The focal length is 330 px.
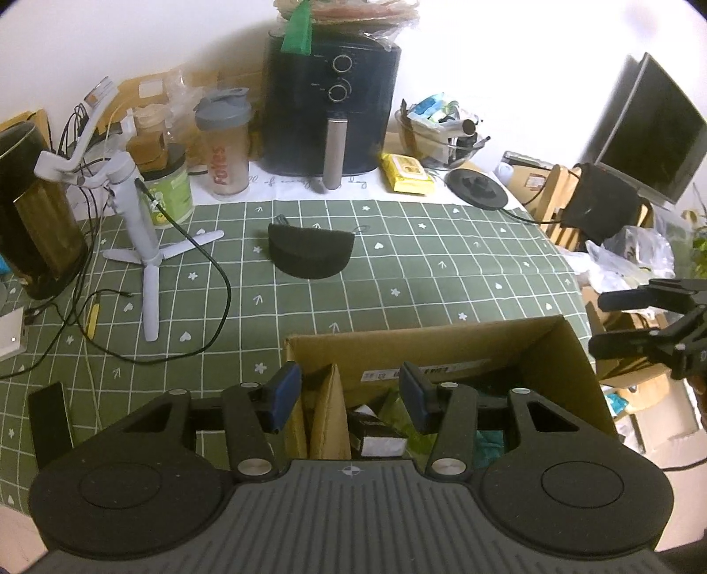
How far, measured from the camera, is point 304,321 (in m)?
0.425

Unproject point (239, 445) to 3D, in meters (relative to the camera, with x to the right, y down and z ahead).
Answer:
(-0.025, 0.034, 0.066)

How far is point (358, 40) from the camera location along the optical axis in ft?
1.344

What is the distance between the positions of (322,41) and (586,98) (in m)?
1.049

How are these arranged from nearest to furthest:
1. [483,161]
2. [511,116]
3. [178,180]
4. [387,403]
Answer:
[387,403]
[178,180]
[511,116]
[483,161]

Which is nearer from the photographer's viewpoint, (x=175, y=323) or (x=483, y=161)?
(x=175, y=323)

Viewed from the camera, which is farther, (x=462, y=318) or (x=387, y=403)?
(x=462, y=318)

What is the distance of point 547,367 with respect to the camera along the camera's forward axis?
0.942ft

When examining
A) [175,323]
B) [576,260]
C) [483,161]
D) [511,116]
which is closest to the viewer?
[175,323]

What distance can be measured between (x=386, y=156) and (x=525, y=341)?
52.4 centimetres

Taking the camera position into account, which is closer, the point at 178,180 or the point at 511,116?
the point at 178,180

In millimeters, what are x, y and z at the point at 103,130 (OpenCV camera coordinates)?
(-694, -464, 636)

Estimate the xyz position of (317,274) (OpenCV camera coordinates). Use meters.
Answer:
(-0.046, -0.029, 0.463)

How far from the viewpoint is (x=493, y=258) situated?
1.838ft

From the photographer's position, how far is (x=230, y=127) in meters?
0.435

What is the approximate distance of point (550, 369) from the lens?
284 millimetres

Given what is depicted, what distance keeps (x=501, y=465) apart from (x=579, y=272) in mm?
785

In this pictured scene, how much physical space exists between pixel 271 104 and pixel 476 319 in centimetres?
50.6

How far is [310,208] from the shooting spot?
57.0cm

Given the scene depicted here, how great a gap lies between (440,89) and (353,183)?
0.508m

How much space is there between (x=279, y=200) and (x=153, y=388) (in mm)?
385

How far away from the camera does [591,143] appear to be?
965 millimetres

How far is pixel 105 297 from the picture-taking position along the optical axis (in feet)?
1.276
